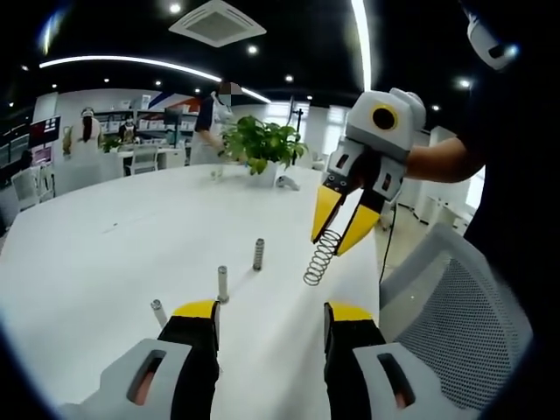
Which one's nearer, the surface at (278, 96) or the spring near (260, 260)?
A) the surface at (278, 96) B) the spring near (260, 260)
B

Roughly how far is the potted plant near (260, 149) from the surface at (208, 189) in the actual scene?
A) 279 mm B) 176 mm C) 699 mm D) 441 mm
A

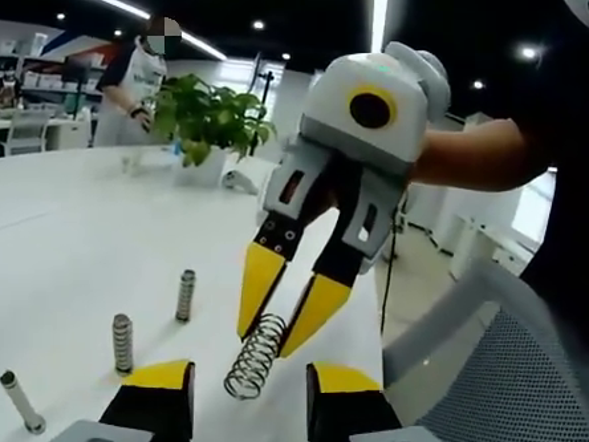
Which one's nearer, the surface at (199, 167) or the surface at (482, 329)?
A) the surface at (482, 329) B) the surface at (199, 167)
A

Roughly how far is the surface at (199, 167) from the surface at (207, 248) in the actual scene?
A) 819 mm B) 3195 mm C) 1618 mm D) 415 mm
D

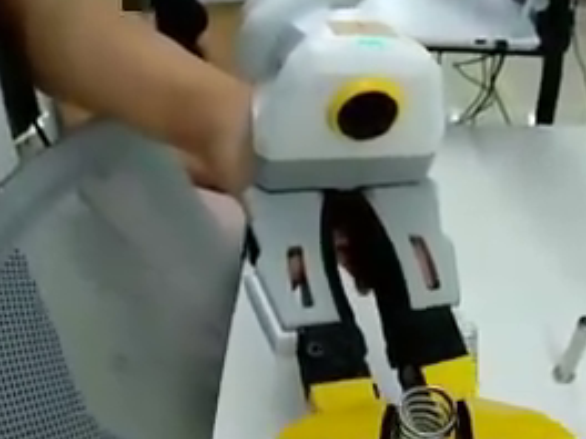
Which one's nearer, the spring near (420, 429) or the surface at (507, 267)?
A) the spring near (420, 429) B) the surface at (507, 267)
A

Roughly how far is the surface at (520, 358) from the spring near (420, 429) in the actual scene?
A) 224 mm B) 444 mm C) 113 mm
A

